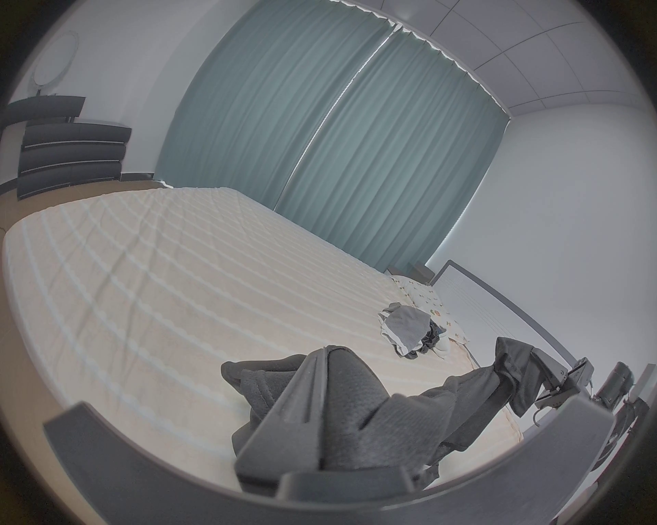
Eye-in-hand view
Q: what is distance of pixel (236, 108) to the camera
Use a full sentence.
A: Seen from the camera, pixel (236, 108) lies at a depth of 1.28 m.
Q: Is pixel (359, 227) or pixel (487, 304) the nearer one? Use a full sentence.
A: Measured from the camera, the closer of pixel (359, 227) and pixel (487, 304) is pixel (487, 304).
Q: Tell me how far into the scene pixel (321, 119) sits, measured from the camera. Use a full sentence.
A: Seen from the camera, pixel (321, 119) lies at a depth of 1.36 m.
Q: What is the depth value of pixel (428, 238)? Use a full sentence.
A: The distance between the lens and pixel (428, 238) is 1.78 m.
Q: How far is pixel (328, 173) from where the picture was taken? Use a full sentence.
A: Pixel (328, 173) appears at a camera distance of 1.55 m.
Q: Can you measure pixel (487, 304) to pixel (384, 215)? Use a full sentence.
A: Pixel (487, 304) and pixel (384, 215) are 1.19 m apart.
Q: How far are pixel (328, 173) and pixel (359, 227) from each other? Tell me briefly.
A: Straight-line distance, pixel (328, 173) to pixel (359, 227): 0.60 m.
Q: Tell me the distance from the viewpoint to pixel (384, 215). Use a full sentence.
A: The image puts pixel (384, 215) at a depth of 1.69 m.
